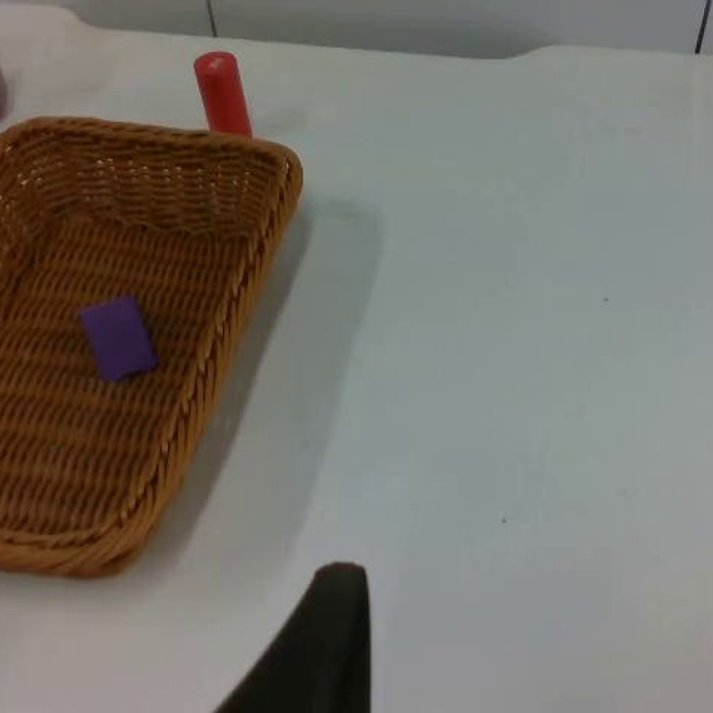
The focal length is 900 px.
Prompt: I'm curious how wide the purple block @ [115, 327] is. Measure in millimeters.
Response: 29 mm

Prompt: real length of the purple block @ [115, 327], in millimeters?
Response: 43 mm

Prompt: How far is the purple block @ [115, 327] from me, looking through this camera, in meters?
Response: 0.501 m

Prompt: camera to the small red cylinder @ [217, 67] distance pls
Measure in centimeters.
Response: 61.1 cm

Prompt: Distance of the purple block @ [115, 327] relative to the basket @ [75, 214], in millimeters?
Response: 132 mm

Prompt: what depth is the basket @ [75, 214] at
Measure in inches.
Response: 23.3 in

